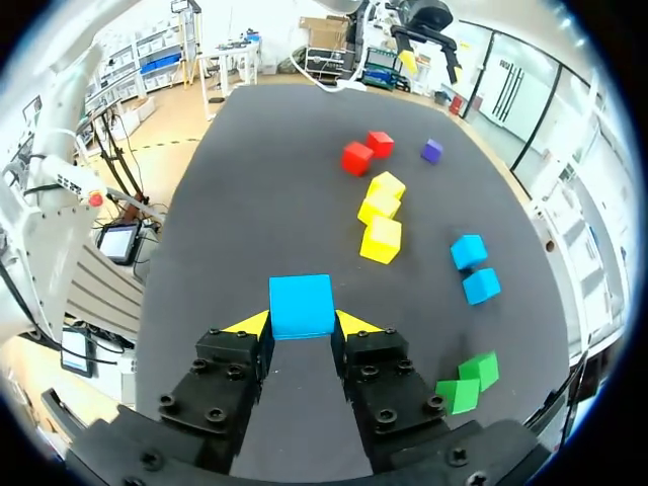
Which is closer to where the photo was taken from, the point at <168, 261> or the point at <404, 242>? Pretty sure it's the point at <168, 261>.
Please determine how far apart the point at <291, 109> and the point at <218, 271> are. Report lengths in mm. About 344 millimeters apart.
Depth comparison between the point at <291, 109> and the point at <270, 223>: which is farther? The point at <291, 109> lies farther out.
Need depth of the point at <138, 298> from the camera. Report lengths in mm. I'd say 614 millimeters.
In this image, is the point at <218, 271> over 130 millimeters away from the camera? yes
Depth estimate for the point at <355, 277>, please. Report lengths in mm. Approximately 188 millimeters.
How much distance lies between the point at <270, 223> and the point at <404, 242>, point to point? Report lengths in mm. Around 143 millimeters, point to point.
